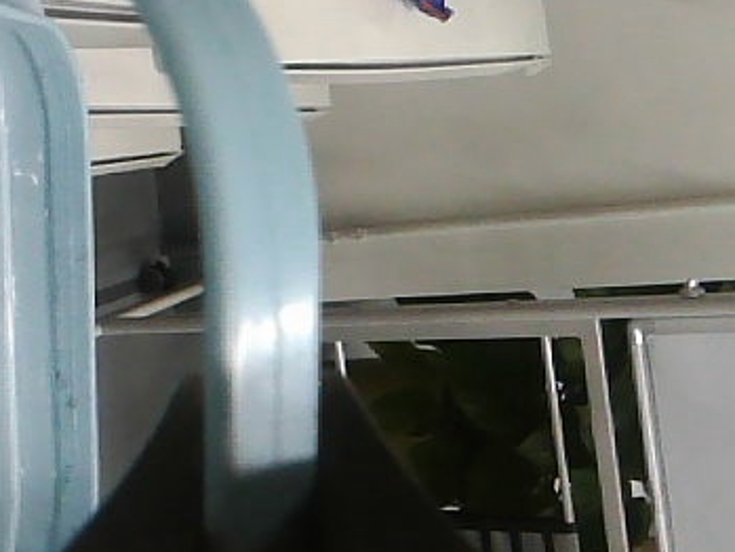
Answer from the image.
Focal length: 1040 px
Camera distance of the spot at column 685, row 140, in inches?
53.9 in.

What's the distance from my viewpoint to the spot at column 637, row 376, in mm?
1188 mm.

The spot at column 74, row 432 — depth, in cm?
32.1 cm.

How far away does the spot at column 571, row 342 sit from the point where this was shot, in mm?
1305 mm.

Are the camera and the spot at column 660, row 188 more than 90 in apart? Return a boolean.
False

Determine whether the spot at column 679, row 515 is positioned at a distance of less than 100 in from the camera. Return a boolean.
True

